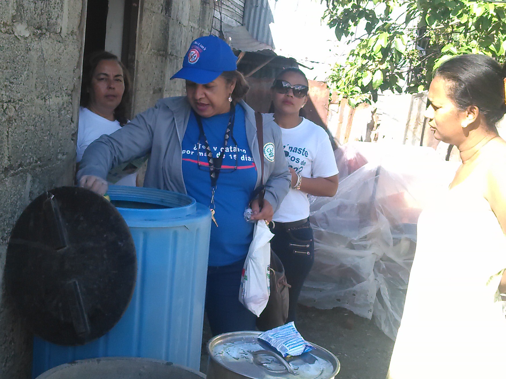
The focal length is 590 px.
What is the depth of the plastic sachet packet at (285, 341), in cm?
174.3
